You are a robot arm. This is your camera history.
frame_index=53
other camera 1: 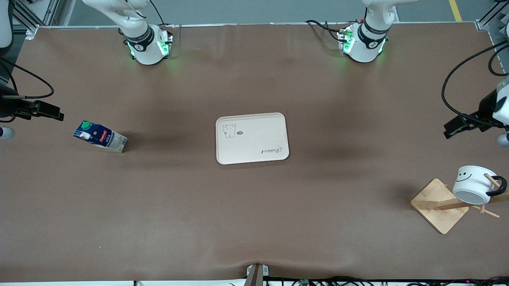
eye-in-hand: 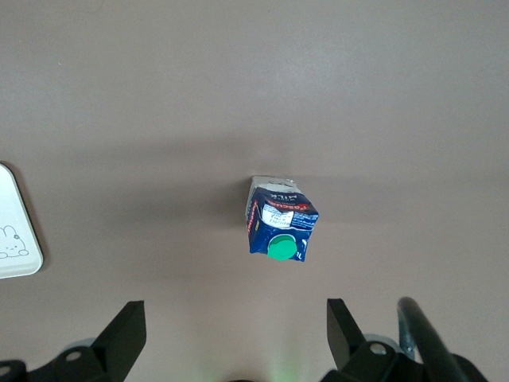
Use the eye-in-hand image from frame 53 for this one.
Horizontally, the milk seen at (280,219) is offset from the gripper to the right.
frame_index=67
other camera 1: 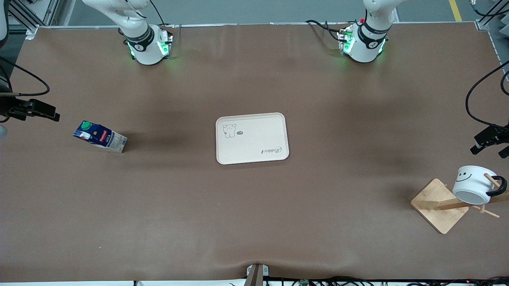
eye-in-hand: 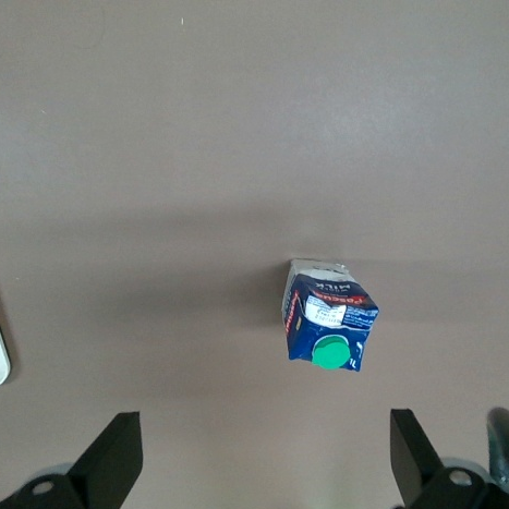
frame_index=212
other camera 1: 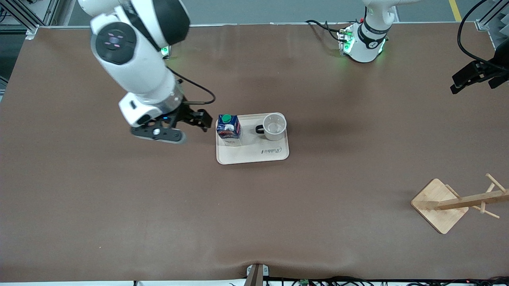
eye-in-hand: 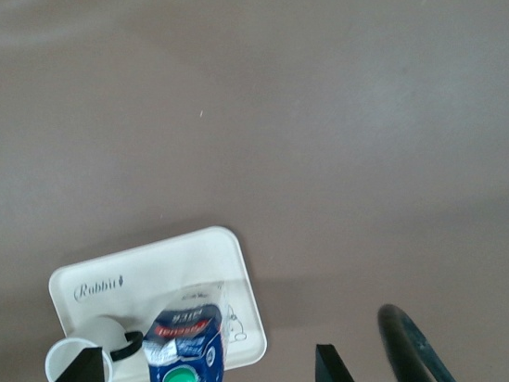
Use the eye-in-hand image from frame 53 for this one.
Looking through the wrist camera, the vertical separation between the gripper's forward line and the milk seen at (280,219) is 0.8 cm up.
